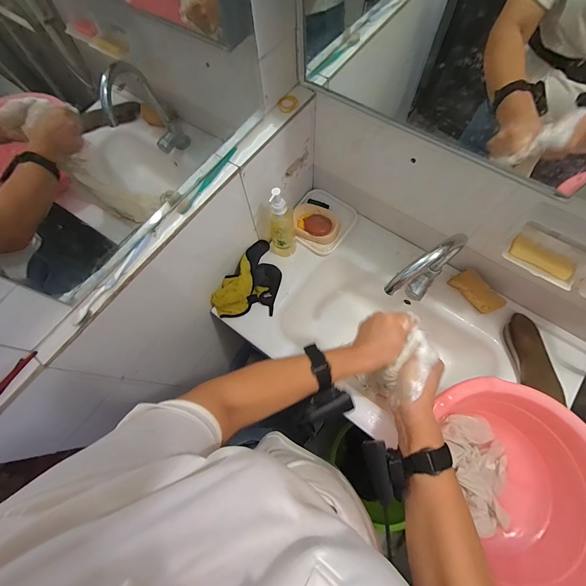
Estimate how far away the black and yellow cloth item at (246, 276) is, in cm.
77.4
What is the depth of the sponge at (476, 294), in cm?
72.4
